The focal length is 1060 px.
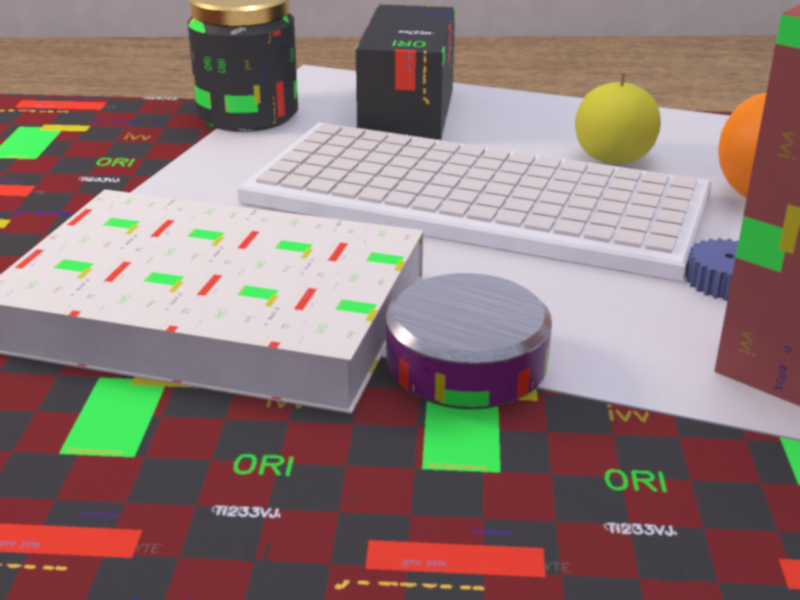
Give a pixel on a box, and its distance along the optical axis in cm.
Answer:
(406, 70), 79.6 cm

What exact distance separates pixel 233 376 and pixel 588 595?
0.210 meters

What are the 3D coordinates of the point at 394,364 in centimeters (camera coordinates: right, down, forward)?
(-0.3, 3.3, 53.8)

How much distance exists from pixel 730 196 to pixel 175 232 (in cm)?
38.5

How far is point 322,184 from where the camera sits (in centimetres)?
71.7

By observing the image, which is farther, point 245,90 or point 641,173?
point 245,90

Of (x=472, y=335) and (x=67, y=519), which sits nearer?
(x=67, y=519)

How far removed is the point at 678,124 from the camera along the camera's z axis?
0.862m

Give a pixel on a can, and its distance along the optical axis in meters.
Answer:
[468, 340], 0.517 meters

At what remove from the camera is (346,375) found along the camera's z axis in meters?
0.515

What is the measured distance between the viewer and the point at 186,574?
0.432m

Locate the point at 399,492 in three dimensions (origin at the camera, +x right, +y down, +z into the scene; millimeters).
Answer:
(0, 86, 476)

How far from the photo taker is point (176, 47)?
3.106 m

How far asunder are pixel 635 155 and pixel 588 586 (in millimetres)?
419

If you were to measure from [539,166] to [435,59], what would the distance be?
0.120 meters

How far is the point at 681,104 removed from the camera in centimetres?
271.1

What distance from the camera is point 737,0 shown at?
3.173 m

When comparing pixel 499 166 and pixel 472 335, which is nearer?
pixel 472 335

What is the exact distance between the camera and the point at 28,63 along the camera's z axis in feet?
9.759
